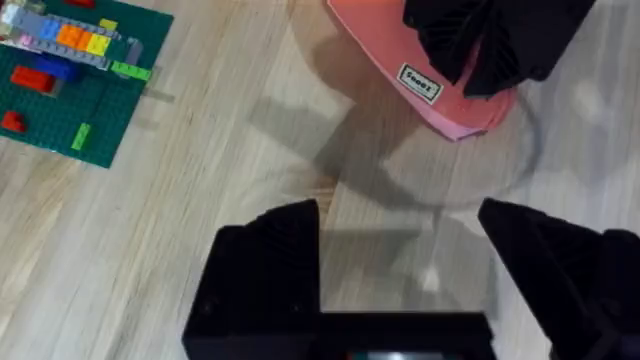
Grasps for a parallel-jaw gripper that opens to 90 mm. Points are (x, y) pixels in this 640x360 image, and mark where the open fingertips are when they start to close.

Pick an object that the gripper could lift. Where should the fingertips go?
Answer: [[56, 163], [118, 117]]

